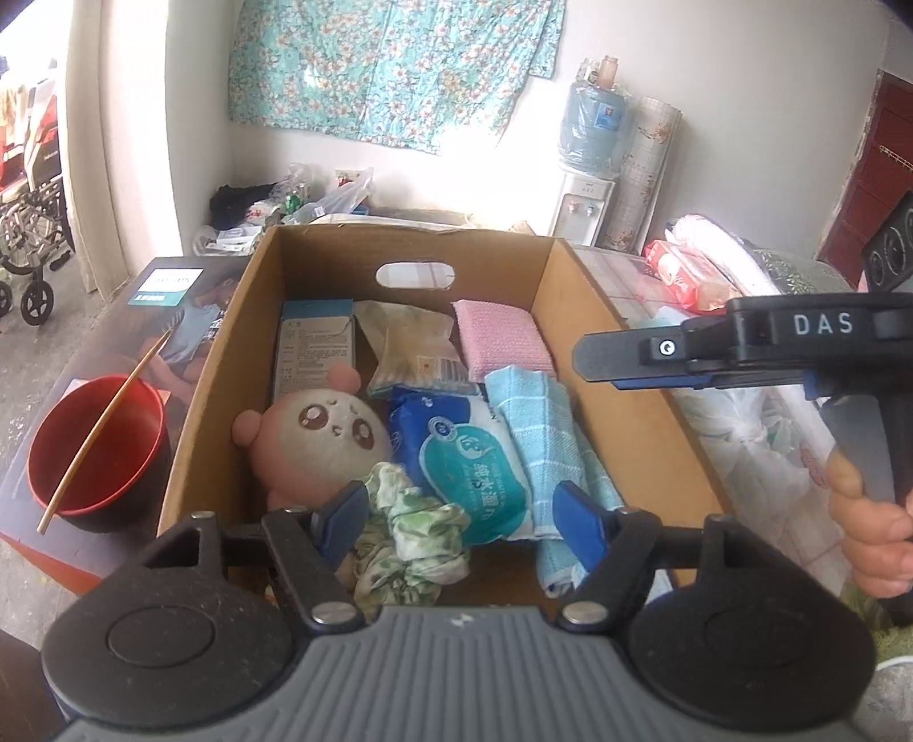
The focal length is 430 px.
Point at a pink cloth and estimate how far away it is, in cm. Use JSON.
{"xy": [498, 337], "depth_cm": 40.7}
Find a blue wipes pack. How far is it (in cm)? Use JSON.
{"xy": [468, 463], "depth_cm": 28.8}
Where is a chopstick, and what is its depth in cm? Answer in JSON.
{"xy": [112, 407], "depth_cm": 27.6}
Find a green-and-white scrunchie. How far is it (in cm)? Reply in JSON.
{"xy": [411, 537], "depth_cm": 20.8}
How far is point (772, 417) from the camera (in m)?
0.298
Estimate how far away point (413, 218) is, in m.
1.827
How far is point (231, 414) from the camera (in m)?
0.237
